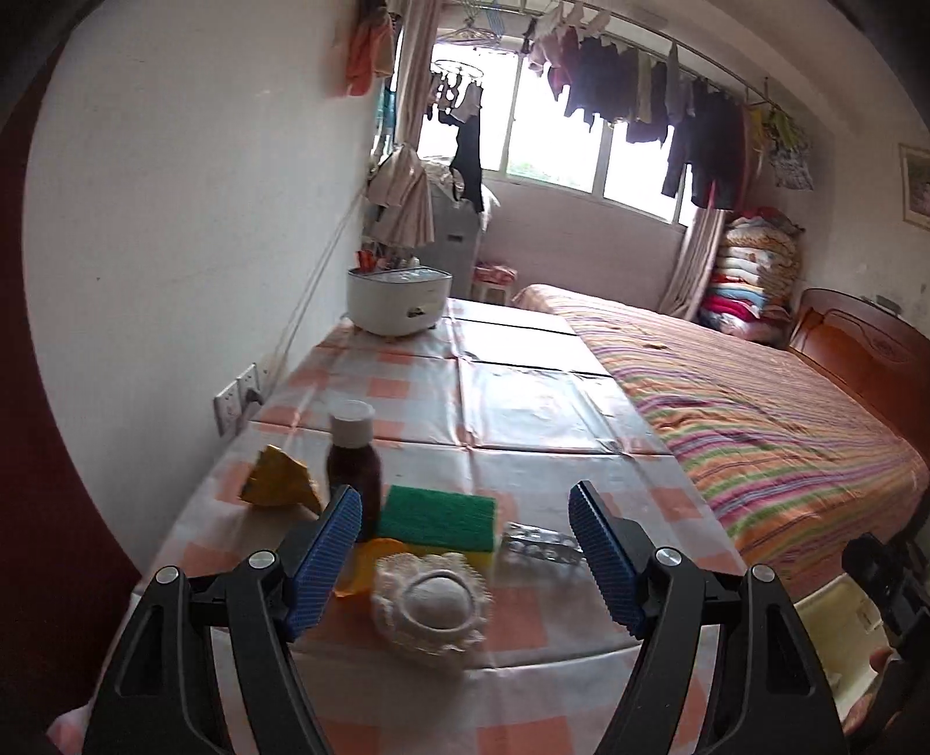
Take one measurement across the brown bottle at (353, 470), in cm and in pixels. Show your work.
True span ≈ 3.9 cm
Edge pixels: (326, 471), (381, 470)
Span in the image = √((381 − 326)² + (471 − 470)²) = 55 px
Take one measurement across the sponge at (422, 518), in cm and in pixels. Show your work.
True span ≈ 8.9 cm
Edge pixels: (381, 513), (494, 527)
Span in the image = √((494 − 381)² + (527 − 513)²) = 114 px
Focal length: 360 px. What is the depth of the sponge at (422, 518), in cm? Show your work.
Depth = focal length × true span ÷ span in the image = 360 × 8.9 ÷ 114 = 28.1 cm
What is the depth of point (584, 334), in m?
0.944
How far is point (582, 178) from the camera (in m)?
2.308
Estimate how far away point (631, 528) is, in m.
0.086
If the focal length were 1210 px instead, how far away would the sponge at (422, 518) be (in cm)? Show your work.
Depth = focal length × true span ÷ span in the image = 1210 × 8.9 ÷ 114 = 94.5 cm
